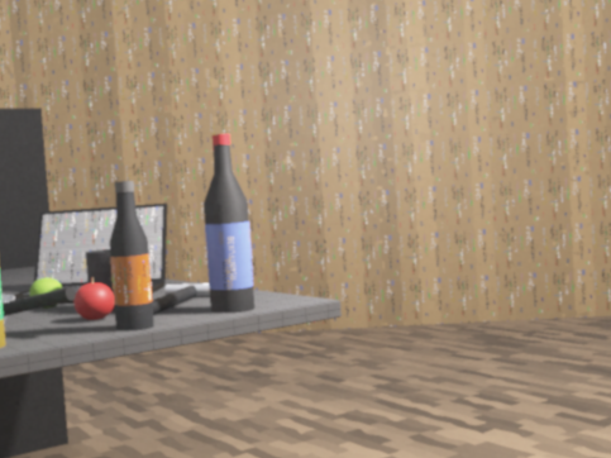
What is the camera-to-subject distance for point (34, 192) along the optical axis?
255.0 cm

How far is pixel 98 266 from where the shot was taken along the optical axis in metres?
1.407

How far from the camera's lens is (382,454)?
2.428m

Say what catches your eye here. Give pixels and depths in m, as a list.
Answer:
- bottle [228,237]: 1.310 m

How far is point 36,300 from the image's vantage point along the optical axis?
3.893 ft

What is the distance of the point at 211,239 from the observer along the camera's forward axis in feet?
4.327

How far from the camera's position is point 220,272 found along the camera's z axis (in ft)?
4.315

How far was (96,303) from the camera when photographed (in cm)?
128.8

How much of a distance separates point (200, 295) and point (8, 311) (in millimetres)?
414

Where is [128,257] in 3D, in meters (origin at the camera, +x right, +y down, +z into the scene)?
(-0.270, 0.044, 1.183)

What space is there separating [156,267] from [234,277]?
0.495 m

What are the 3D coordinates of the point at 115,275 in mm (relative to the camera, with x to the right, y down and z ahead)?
(-292, 72, 1191)

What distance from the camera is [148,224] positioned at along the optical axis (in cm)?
179.9
